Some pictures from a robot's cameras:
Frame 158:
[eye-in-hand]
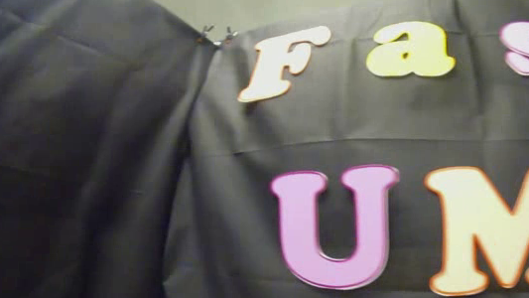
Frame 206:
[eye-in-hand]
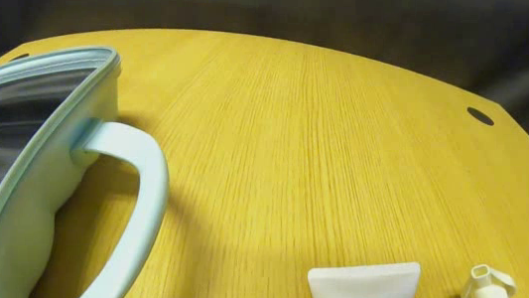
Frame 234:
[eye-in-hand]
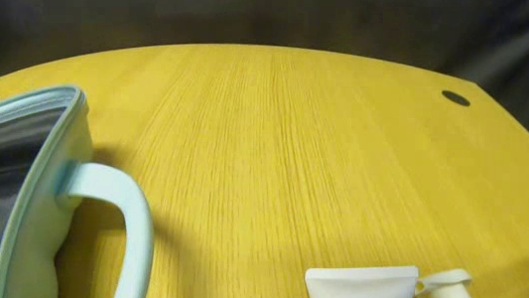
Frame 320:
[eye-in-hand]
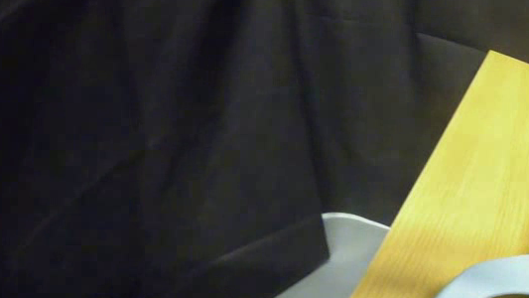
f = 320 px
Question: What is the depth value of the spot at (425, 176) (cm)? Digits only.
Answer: 22.2

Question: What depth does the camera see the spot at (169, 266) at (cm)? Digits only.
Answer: 60.0

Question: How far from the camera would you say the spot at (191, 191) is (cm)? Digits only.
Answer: 57.9

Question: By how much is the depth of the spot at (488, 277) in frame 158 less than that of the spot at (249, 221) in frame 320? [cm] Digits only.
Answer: 30.7

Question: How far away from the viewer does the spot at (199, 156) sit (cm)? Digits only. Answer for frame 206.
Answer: 24.5

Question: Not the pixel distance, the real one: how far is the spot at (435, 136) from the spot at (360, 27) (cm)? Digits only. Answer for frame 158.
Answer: 38.2

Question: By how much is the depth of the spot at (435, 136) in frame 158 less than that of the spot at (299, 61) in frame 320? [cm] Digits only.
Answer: 10.4

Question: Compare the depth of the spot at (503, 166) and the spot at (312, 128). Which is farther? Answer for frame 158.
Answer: spot at (312, 128)

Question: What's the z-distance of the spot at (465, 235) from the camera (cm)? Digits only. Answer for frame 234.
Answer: 21.4

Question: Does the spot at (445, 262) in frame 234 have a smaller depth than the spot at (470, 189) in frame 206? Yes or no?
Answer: Yes.

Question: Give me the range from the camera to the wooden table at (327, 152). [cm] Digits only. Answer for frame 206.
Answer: 27.3

